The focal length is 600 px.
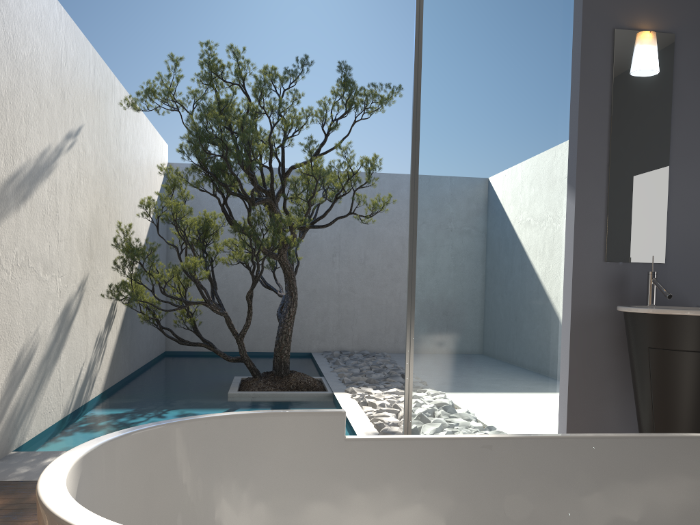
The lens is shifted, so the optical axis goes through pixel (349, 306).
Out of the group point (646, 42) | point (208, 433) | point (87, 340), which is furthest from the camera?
point (87, 340)

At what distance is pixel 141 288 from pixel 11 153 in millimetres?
2488

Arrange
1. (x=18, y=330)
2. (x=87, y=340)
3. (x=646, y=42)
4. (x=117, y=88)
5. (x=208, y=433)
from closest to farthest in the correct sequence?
(x=208, y=433), (x=646, y=42), (x=18, y=330), (x=87, y=340), (x=117, y=88)

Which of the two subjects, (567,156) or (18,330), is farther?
(18,330)

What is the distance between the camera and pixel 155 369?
7.40 metres

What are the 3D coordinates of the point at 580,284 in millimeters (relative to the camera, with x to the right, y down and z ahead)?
(1276, -123, 3343)

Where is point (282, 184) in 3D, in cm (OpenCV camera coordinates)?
(-62, -113, 561)

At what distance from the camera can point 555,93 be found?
3.40m

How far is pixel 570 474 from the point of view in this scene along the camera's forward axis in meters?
1.70

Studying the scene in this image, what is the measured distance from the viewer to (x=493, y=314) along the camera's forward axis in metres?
3.41

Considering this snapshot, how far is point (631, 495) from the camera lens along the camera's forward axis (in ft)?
5.63

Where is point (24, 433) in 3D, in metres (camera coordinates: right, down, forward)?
(-2.06, 0.80, 3.83)

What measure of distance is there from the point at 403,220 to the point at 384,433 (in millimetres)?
5575

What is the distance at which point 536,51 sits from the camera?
3.38m

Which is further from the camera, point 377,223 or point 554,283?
point 377,223

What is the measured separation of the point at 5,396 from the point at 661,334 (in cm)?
356

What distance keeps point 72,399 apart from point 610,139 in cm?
420

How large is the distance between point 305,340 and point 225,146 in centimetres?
455

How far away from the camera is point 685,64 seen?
11.1ft

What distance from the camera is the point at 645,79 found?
10.9 feet

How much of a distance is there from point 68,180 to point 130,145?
210cm

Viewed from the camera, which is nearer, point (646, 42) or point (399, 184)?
point (646, 42)

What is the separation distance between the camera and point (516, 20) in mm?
3356
